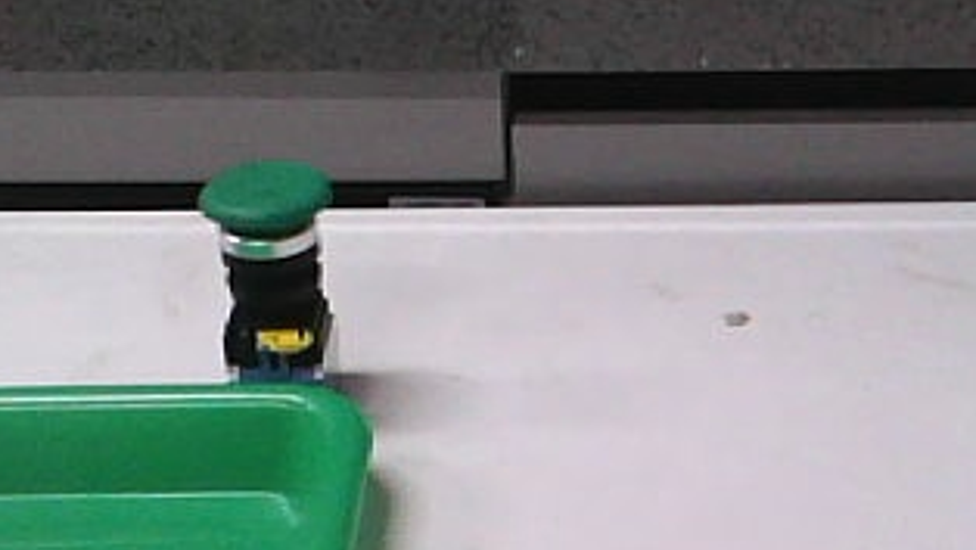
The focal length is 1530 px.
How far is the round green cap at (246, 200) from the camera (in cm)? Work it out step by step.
Actual size ≈ 3.6 cm
Edge pixels: (200, 200), (327, 200)
Size in the image = 327 - 200 = 127 px
Depth = focal length × actual size / size in the image = 1530 × 3.6 / 127 = 43.4 cm
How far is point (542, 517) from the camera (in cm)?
43.0
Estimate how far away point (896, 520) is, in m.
0.42
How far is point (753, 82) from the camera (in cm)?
59.2
